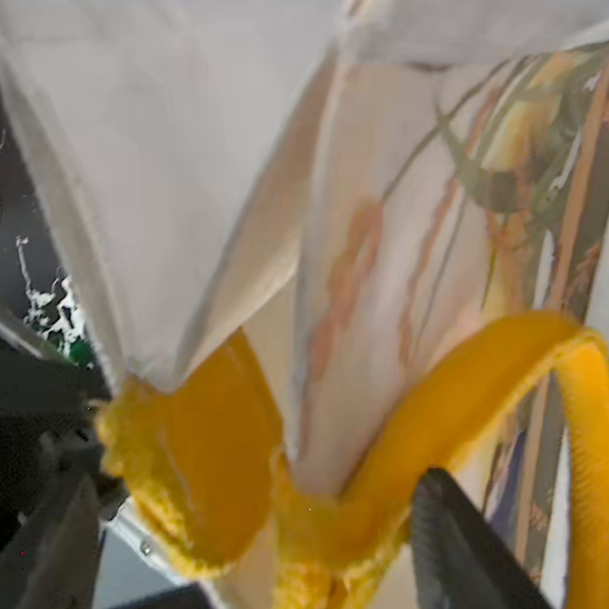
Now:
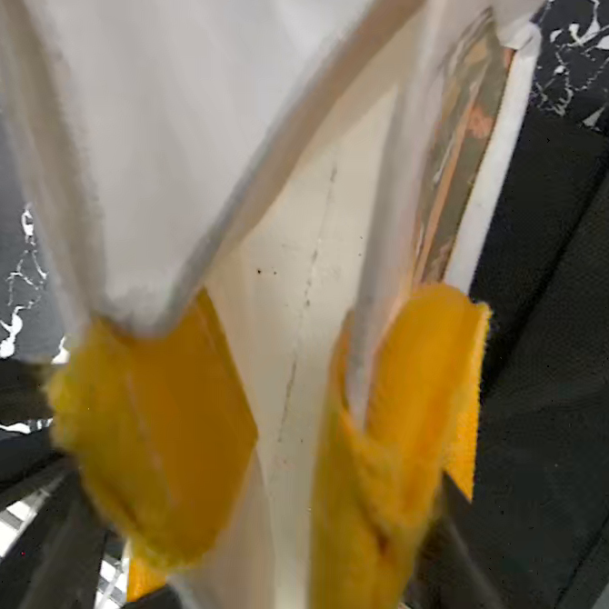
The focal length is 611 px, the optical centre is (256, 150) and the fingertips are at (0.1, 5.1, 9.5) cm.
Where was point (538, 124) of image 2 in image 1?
out of view
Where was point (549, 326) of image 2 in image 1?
out of view
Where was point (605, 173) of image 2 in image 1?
out of view
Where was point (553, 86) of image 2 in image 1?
out of view
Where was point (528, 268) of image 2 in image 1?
out of view
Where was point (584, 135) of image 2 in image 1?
out of view
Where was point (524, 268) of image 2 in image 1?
out of view
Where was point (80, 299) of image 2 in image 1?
[114, 359]
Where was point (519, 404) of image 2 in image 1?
out of view
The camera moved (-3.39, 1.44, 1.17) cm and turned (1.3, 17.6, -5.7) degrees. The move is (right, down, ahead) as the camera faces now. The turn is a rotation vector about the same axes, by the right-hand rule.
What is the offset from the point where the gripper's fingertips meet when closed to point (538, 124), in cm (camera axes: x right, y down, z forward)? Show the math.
In image 1: out of view, so can't triangulate
Estimated depth ≈ 28.5 cm
Right of the camera = (x - centre x) × depth / focal length = (538 - 256) × 28.5 / 611 = 13.2 cm
Down from the camera = (y - centre y) × depth / focal length = (124 - 150) × 28.5 / 611 = -1.2 cm
From the fingertips = (right, down, depth) - fingertips = (13.2, -1.2, 28.5) - (0.1, 5.1, 9.5) = (13.1, -6.3, 19.0) cm
Would closing now pinch that exact spot? no
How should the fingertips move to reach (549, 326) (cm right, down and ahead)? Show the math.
In image 1: out of view, so can't triangulate
Estimated depth ≈ 29.4 cm
Right of the camera ≈ 14.2 cm
Down from the camera ≈ 7.9 cm
From the fingertips = (right, down, depth) - fingertips = (14.2, 7.9, 29.4) - (0.1, 5.1, 9.5) = (14.1, 2.8, 19.9) cm
Would closing now pinch that exact spot? no
